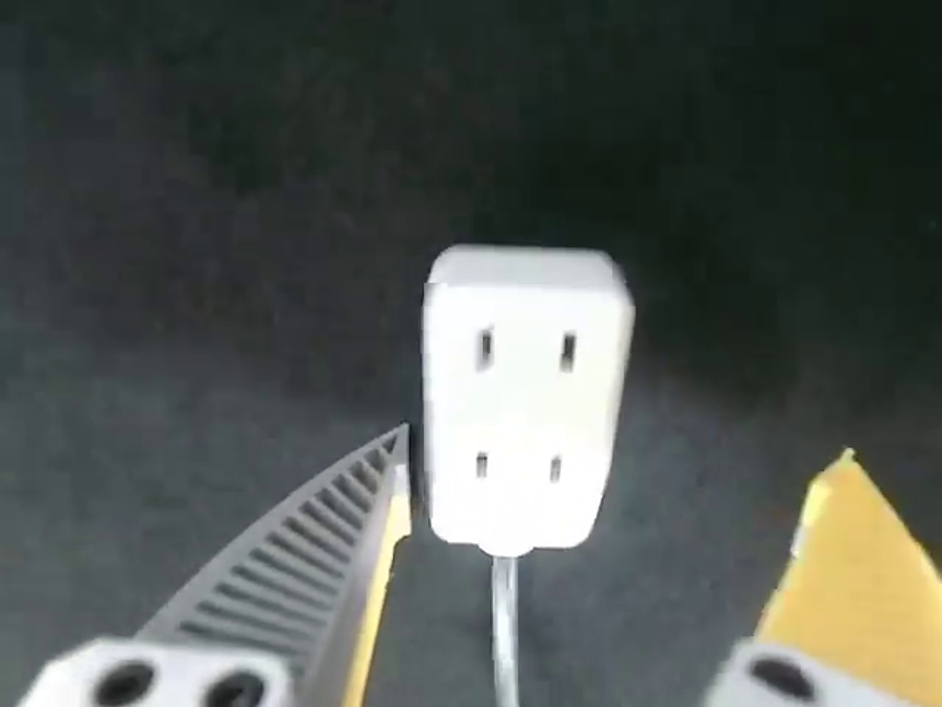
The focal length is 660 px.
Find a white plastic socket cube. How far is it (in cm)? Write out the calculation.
Pixel: (524, 324)
Endpoints: (424, 398), (618, 405)
Size in pixels = √((618 - 424)² + (405 - 398)²) = 194 px
Real size ≈ 3.5 cm
Distance = focal length · real size / size in pixels = 660 · 3.5 / 194 = 11.9 cm
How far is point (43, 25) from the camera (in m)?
0.124
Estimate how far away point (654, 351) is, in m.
0.135
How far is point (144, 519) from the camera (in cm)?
16.4
